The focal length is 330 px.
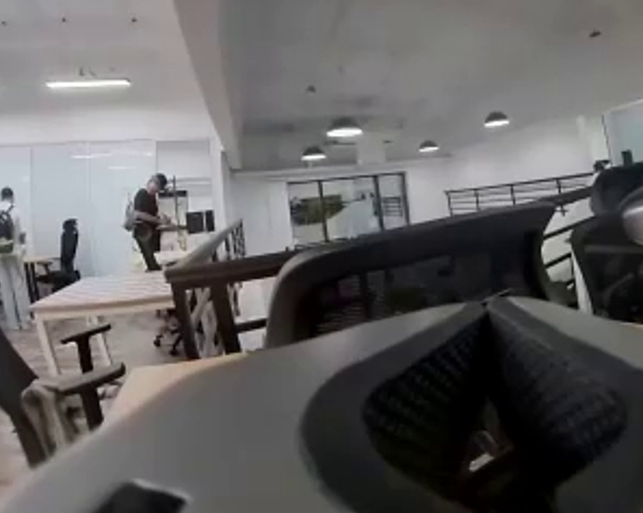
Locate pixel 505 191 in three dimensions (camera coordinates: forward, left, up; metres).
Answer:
(4.964, -3.104, 0.994)

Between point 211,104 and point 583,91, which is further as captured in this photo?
point 583,91

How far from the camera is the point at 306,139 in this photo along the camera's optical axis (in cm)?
597.3

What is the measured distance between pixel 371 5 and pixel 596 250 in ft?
11.858

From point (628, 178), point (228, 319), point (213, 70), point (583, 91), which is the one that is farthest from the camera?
point (583, 91)

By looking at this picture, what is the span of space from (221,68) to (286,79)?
10.508ft

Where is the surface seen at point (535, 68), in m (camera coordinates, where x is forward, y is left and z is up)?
(4.120, -3.564, 3.199)

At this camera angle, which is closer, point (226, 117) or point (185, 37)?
point (185, 37)

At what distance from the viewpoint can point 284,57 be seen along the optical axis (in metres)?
4.296

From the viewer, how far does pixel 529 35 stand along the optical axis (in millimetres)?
3269

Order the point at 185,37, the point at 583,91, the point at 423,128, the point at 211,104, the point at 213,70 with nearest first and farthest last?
the point at 185,37, the point at 213,70, the point at 211,104, the point at 583,91, the point at 423,128

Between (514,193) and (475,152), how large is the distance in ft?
3.451

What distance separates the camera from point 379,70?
15.067 feet

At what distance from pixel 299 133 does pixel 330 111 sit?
75.3 cm

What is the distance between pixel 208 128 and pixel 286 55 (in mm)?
1595

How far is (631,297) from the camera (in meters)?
0.748

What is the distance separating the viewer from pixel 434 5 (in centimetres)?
285.7

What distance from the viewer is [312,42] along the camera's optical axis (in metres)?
3.895

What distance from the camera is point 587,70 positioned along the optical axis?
3.326m

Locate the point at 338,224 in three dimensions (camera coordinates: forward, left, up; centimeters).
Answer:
(594.9, -28.7, 55.4)

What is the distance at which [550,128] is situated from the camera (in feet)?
13.871

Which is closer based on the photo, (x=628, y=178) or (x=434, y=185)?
(x=628, y=178)

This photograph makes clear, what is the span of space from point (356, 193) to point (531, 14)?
4190 millimetres
